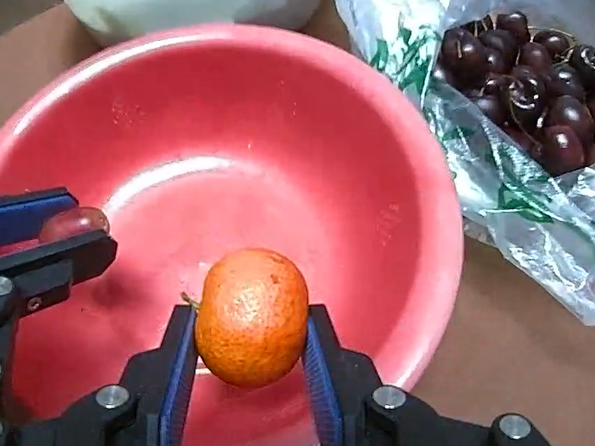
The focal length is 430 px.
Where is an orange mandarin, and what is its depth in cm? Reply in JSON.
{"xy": [251, 317], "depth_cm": 10.4}
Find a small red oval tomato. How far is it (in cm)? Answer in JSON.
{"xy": [74, 224], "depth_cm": 14.4}
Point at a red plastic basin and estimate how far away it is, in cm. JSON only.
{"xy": [247, 117], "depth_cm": 20.8}
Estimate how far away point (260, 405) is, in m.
0.136
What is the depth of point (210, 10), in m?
0.208
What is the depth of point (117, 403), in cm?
7.7
